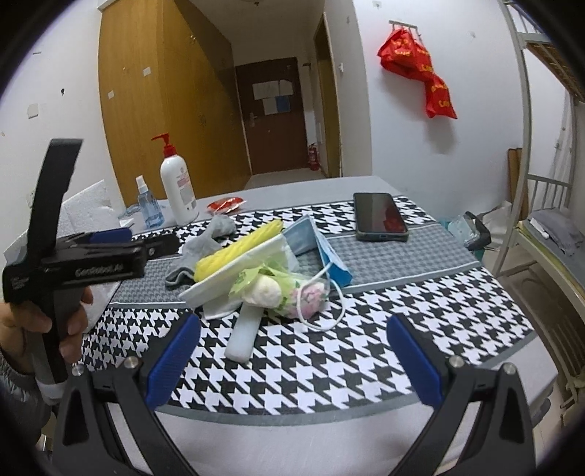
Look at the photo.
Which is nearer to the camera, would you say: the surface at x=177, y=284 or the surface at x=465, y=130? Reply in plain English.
The surface at x=177, y=284 sits closer.
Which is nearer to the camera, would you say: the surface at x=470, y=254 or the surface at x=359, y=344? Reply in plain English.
The surface at x=359, y=344 sits closer.
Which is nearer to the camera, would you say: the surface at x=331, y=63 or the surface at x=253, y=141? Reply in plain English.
The surface at x=331, y=63 sits closer.
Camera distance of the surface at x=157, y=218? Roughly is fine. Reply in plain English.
It's roughly 462 millimetres from the lens.
